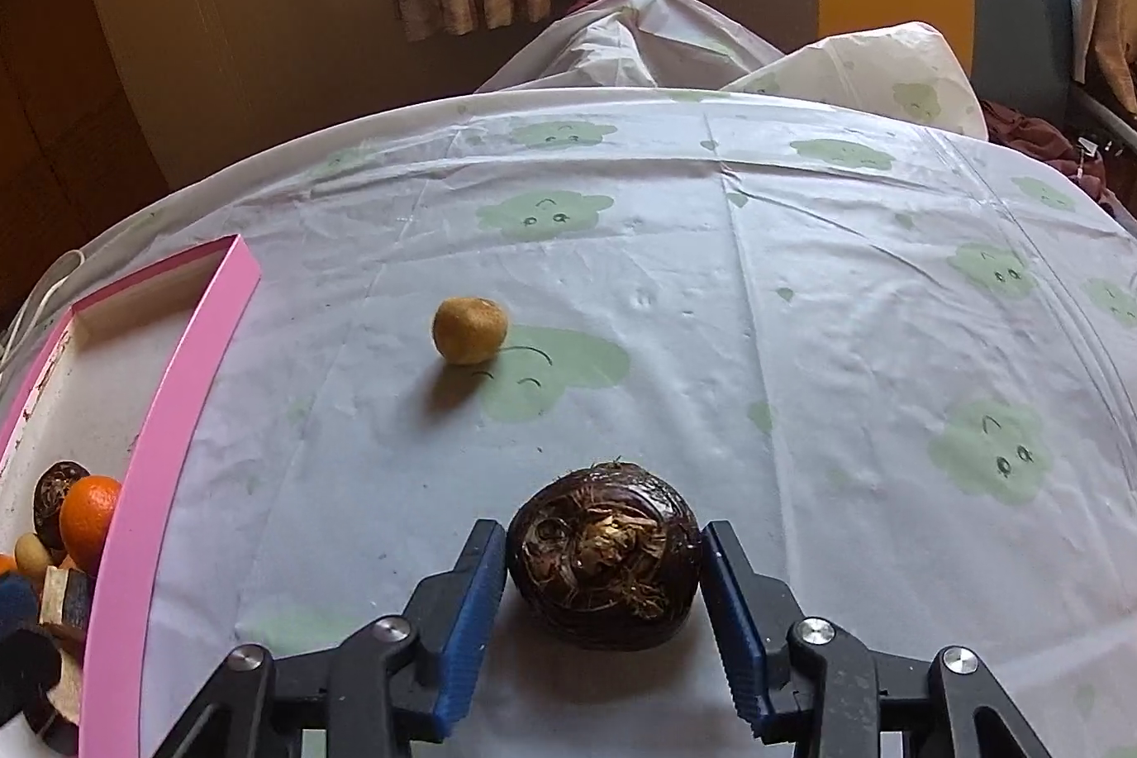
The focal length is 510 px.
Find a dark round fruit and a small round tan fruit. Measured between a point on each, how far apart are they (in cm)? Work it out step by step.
Dark round fruit: at (606, 543), depth ~ 10.2 cm
Small round tan fruit: at (469, 326), depth ~ 16.6 cm
Difference in the image plane ~ 7.1 cm
Depth difference = 16.6 - 10.2 = 6.4 cm
Distance = sqrt(difference in the image plane**2 + depth difference**2) = sqrt(7.1**2 + 6.4**2) = 9.6 cm
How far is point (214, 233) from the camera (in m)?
0.268
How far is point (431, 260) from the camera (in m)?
0.224
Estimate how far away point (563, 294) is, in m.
0.201
